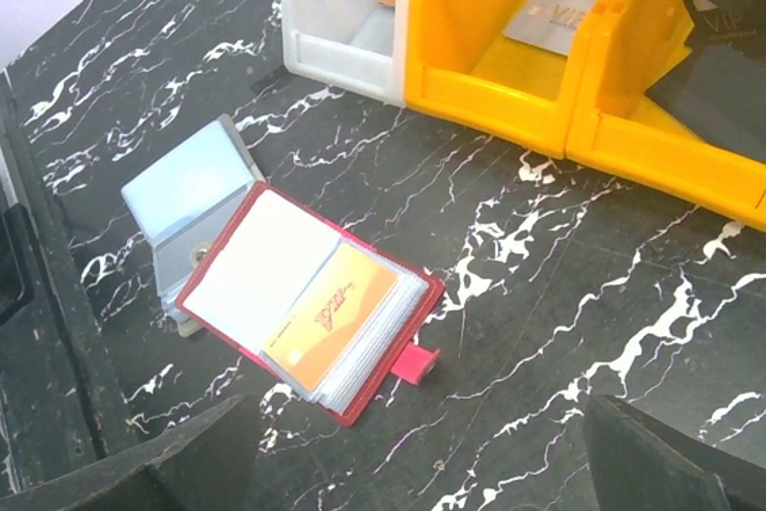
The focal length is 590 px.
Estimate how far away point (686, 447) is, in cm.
10.1
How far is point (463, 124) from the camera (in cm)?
37.1
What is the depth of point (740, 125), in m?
0.329
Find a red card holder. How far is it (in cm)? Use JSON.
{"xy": [405, 359], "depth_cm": 34.9}
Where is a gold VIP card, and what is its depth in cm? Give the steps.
Pixel: (353, 281)
Endpoints: (286, 371), (371, 258)
Size in pixels = √((371 - 286)² + (371 - 258)²) = 141 px
Physical size ≈ 8.5 cm
Distance from the camera = focal length × physical size / size in pixels = 590 × 8.5 / 141 = 35.6 cm
